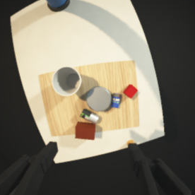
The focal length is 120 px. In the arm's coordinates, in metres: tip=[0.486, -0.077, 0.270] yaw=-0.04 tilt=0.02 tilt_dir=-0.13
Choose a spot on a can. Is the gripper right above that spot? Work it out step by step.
Can: at (98, 99)
Going straight down, the gripper lands at: (96, 102)
Offset right in the picture ≈ 0.007 m
Offset up in the picture ≈ 0.013 m
Picture right, in the arm's axes = (cos(yaw), sin(yaw)) = (cos(-0.04), sin(-0.04)) = (0.999, -0.040)
Picture up, in the arm's axes = (-sin(yaw), cos(yaw)) = (0.040, 0.999)
Move = offset right × picture right + offset up × picture up = 0.007 × (0.999, -0.040) + 0.013 × (0.040, 0.999) = (0.008, 0.013) m
Goal = tip + move = (0.486, -0.077) + (0.008, 0.013) = (0.494, -0.064) m
Distance to move = √(0.008² + 0.013²) = 0.015 m
Lined up (within 0.02 m)? 0.015 < 0.02, so yes
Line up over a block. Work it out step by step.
Block: at (85, 131)
Going straight down, the gripper lands at: (96, 102)
Offset right in the picture ≈ -0.038 m
Offset up in the picture ≈ -0.094 m
Picture right, in the arm's axes = (cos(yaw), sin(yaw)) = (cos(-0.04), sin(-0.04)) = (0.999, -0.040)
Picture up, in the arm's axes = (-sin(yaw), cos(yaw)) = (0.040, 0.999)
Move = offset right × picture right + offset up × picture up = -0.038 × (0.999, -0.040) + (-0.094) × (0.040, 0.999) = (-0.042, -0.092) m
Goal = tip + move = (0.486, -0.077) + (-0.042, -0.092) = (0.444, -0.169) m
Distance to move = √((-0.042)² + (-0.092)²) = 0.101 m
Already lined up (within 0.02 m)? 0.101 ≥ 0.02, so no
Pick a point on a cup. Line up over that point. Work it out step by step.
Cup: at (66, 80)
Going straight down, the gripper lands at: (96, 102)
Offset right in the picture ≈ -0.106 m
Offset up in the picture ≈ 0.076 m
Picture right, in the arm's axes = (cos(yaw), sin(yaw)) = (cos(-0.04), sin(-0.04)) = (0.999, -0.040)
Picture up, in the arm's axes = (-sin(yaw), cos(yaw)) = (0.040, 0.999)
Move = offset right × picture right + offset up × picture up = -0.106 × (0.999, -0.040) + 0.076 × (0.040, 0.999) = (-0.103, 0.080) m
Goal = tip + move = (0.486, -0.077) + (-0.103, 0.080) = (0.383, 0.003) m
Distance to move = √((-0.103)² + 0.080²) = 0.130 m
Already lined up (within 0.02 m)? 0.130 ≥ 0.02, so no
